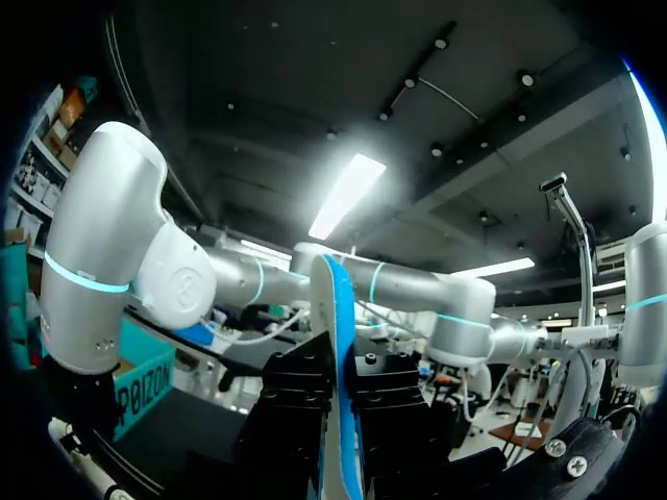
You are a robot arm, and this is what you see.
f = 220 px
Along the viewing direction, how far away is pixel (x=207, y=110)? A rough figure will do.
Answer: Its depth is about 1.78 m.
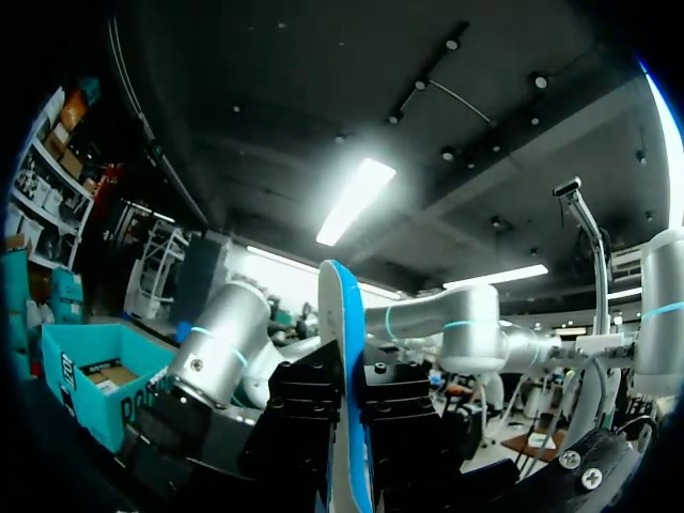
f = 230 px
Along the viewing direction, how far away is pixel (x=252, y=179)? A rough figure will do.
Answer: Its depth is about 2.80 m.
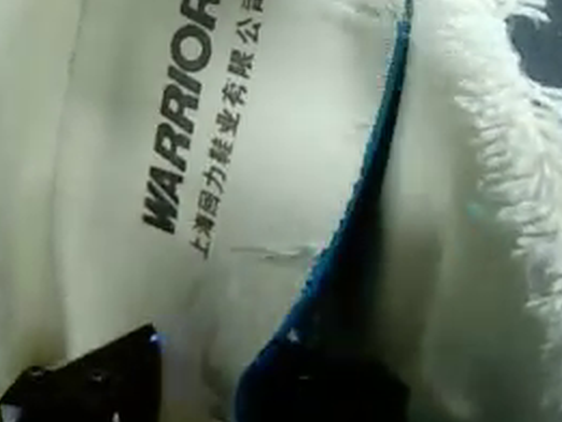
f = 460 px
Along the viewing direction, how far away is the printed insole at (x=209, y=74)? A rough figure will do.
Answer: Its depth is about 0.08 m.
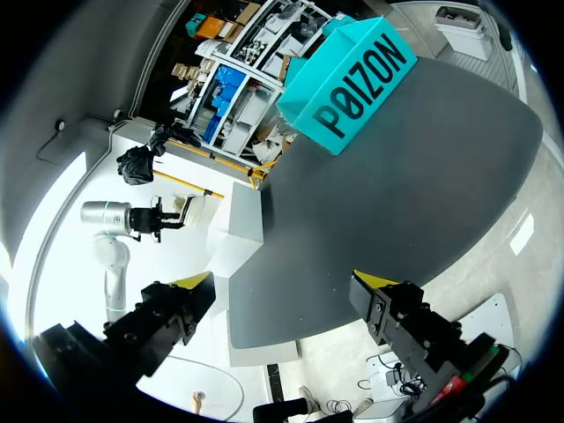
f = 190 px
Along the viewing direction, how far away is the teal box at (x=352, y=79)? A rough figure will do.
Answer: Its depth is about 0.32 m.
